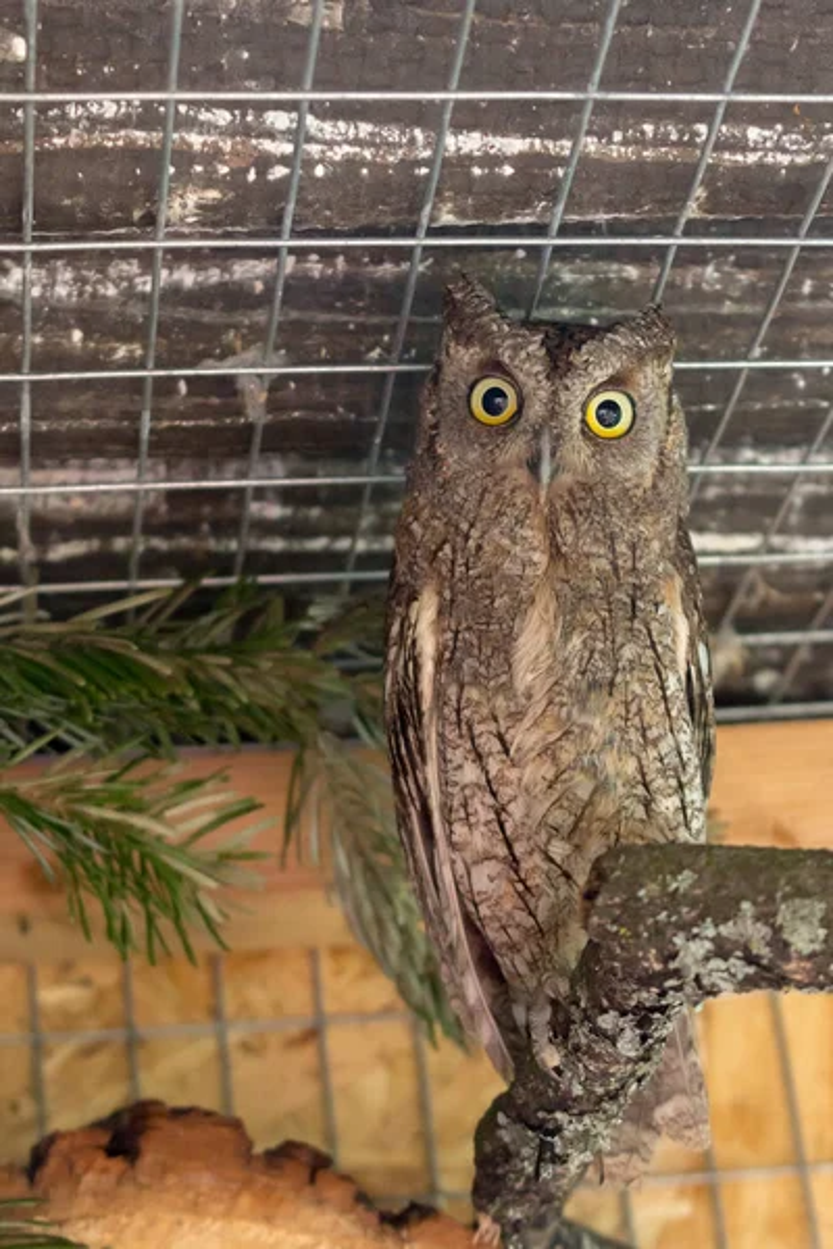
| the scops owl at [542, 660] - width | 73 mm. |
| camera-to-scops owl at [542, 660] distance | 532 mm. |
